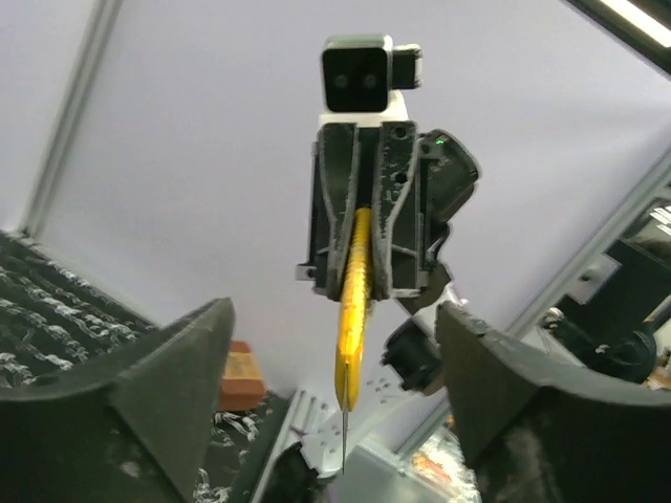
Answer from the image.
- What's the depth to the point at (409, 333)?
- 21.5 in
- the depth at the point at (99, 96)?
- 33.4 in
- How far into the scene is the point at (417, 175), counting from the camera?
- 9.7 in
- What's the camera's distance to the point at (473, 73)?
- 28.7 in
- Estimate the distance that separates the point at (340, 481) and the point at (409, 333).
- 18.0 in
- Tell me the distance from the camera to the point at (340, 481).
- 32.3 in
